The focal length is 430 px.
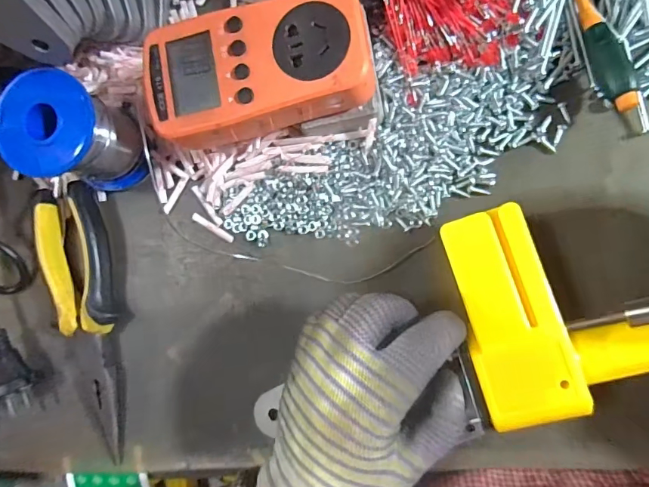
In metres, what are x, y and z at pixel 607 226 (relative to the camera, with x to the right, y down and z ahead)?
(0.170, -0.011, 0.250)

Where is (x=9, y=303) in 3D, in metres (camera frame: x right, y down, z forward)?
(-0.233, 0.045, 0.326)

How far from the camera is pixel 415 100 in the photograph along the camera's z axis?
263 mm

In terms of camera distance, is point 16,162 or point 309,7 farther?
point 16,162

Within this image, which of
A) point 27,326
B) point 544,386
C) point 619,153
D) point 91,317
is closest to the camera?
point 544,386

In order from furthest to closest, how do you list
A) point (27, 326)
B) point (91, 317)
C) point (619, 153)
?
1. point (27, 326)
2. point (91, 317)
3. point (619, 153)

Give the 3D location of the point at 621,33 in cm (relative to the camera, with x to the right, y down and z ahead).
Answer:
(17.4, -12.3, 24.2)

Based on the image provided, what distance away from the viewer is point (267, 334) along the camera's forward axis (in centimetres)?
28.8

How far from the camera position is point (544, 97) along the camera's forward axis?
25.6 centimetres

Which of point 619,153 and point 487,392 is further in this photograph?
point 619,153

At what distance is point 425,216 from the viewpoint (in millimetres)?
266

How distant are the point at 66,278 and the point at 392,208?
23.2cm

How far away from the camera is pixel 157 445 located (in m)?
0.296

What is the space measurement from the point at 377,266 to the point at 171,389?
16.3 centimetres

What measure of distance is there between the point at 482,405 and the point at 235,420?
0.529 feet

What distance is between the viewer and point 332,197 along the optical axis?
0.276m

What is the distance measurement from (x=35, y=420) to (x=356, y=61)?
0.329m

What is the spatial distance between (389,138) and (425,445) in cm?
17.3

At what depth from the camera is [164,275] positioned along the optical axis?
11.87 inches

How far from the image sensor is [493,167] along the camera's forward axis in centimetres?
26.1

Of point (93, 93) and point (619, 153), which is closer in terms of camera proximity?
point (619, 153)

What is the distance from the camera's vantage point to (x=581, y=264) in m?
0.251

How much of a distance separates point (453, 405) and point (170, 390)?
7.44 inches
